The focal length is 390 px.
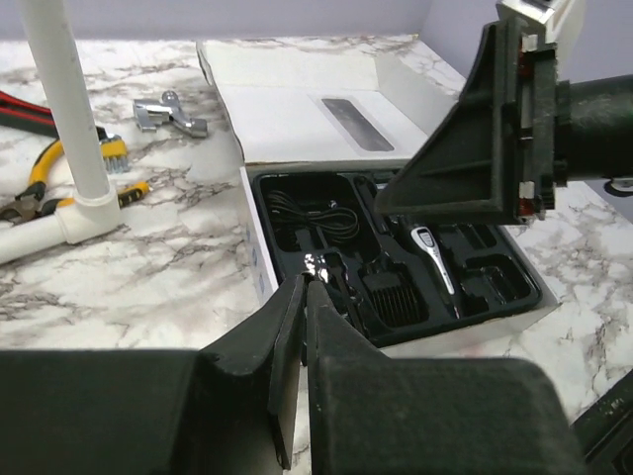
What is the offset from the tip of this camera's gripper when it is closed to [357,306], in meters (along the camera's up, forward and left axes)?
(-0.034, 0.173, -0.038)

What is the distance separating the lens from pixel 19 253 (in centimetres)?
31.9

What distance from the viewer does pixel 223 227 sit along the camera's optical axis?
40.6 cm

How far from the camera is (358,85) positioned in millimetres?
603

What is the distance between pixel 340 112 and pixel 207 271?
0.289 metres

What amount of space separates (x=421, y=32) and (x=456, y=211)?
31.74 inches

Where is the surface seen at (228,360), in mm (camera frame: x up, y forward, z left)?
(-22, 71, 17)

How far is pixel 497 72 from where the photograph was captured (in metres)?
0.204

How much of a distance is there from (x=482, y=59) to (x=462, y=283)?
0.230 meters

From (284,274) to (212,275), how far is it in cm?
8.8

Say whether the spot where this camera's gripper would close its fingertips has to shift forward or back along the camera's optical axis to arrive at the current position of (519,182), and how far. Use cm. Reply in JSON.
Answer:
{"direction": "forward", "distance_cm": 7.3}

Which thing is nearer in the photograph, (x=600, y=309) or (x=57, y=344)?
(x=57, y=344)

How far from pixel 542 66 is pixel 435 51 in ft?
2.378

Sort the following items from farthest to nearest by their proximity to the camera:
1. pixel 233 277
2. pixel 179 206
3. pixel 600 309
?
1. pixel 600 309
2. pixel 179 206
3. pixel 233 277

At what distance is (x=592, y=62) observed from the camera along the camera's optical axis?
0.611 m

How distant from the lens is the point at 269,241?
0.336m

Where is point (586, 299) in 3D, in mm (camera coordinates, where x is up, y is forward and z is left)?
(-70, 468, -326)

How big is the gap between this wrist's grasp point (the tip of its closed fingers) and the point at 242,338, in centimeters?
6.3

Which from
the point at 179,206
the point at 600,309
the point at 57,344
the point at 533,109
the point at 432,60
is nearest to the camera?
the point at 533,109

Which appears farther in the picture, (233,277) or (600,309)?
(600,309)

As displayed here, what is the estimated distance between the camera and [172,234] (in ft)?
1.264

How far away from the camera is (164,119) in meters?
0.469

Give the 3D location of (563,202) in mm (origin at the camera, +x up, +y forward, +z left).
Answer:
(61, 585, -372)

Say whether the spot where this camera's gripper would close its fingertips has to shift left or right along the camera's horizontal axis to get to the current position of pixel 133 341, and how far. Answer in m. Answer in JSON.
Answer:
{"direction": "left", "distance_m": 0.145}

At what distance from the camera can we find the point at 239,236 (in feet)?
1.325

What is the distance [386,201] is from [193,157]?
29.1cm

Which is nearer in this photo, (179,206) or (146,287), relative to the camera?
(146,287)
